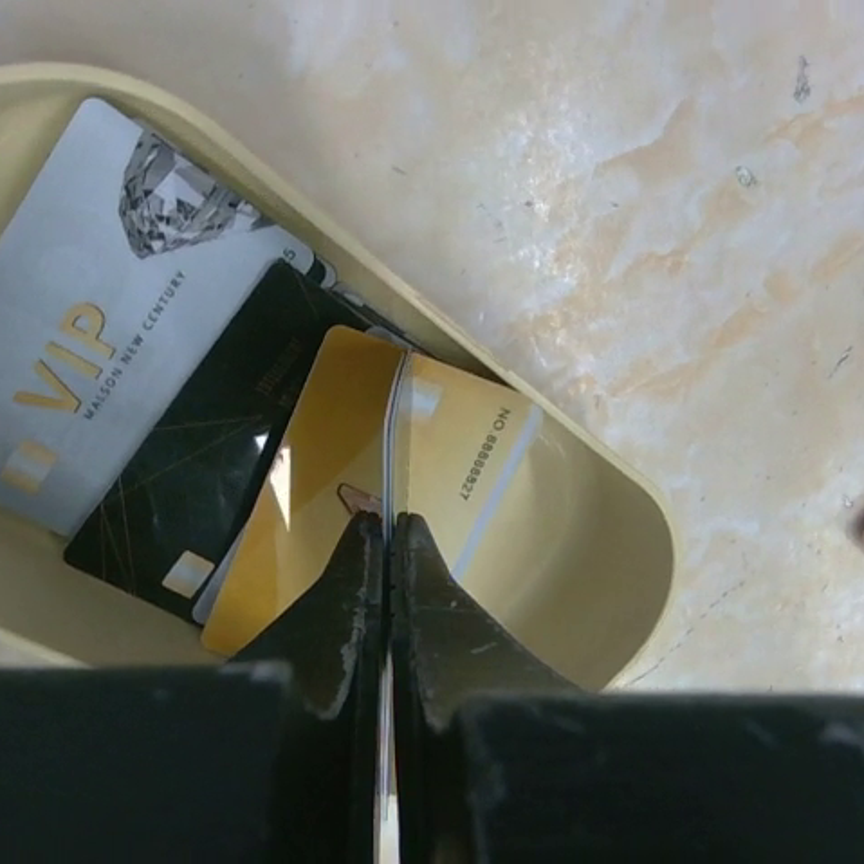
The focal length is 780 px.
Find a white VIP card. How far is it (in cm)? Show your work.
Position in the image: (136, 251)
Endpoints: (10, 510), (214, 180)
Size in the image = sqrt((214 - 10)^2 + (510 - 180)^2) = 388 px
Real size: about 8.5 cm
Depth = focal length * real size / size in the image = 780 * 8.5 / 388 = 17.1 cm
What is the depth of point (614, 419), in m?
0.216
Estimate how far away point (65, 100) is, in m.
0.146
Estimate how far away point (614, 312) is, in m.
0.203
